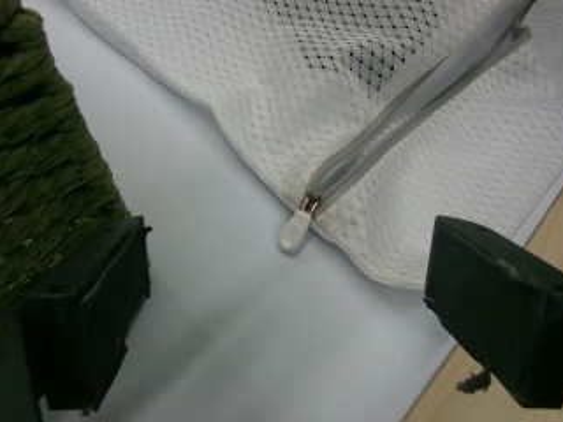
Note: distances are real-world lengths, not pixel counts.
Please determine how far apart point column 495, row 132 and point column 34, row 257 are.
Answer: 241 mm.
Please determine how far apart point column 129, row 88 and point column 394, row 176 are.
Answer: 161 mm.
Please determine how far apart point column 553, row 167 and point column 365, row 308 are.
Answer: 143 mm.
Please report the distance between the lens and point column 553, row 167.
Answer: 221 mm.
From the camera, how far is point column 365, row 308?
Answer: 169 mm.
Would point column 129, row 88 be more than 300 mm from the camera in this shot? Return a boolean.
Answer: False
How do point column 495, row 132 and point column 340, row 248 compare, which is closer to the camera?
Answer: Point column 340, row 248.
